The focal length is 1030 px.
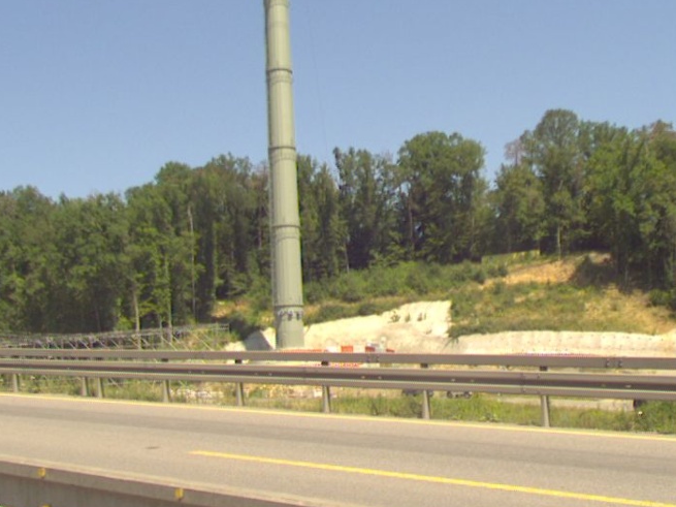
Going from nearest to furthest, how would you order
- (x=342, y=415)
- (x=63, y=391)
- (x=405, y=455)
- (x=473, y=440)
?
(x=405, y=455) → (x=473, y=440) → (x=342, y=415) → (x=63, y=391)

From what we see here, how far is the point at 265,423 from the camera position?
47.2ft

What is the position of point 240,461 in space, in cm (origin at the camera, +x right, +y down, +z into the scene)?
(-100, 210, 1057)

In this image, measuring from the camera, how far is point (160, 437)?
13.1 meters

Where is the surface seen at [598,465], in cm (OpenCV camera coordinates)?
(250, 198, 979)

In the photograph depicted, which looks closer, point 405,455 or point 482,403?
point 405,455

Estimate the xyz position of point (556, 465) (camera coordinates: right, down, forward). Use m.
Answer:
(2.09, 1.97, 9.74)

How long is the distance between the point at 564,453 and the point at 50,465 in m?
5.37

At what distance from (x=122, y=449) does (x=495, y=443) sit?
14.2 feet

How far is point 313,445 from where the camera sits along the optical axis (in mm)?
11914

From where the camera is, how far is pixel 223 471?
33.0 ft

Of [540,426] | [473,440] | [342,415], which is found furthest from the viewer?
[342,415]

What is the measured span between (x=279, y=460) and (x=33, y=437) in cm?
423

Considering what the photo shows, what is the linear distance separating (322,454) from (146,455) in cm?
196

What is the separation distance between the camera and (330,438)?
12577 millimetres

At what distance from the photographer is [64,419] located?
1588 cm

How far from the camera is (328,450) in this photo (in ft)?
37.9

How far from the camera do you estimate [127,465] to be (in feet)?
34.7

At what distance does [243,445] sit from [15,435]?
3.47 metres

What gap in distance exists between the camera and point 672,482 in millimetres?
8744

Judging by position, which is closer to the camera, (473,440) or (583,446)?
(583,446)

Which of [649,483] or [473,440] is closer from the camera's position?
[649,483]

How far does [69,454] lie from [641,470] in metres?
6.12
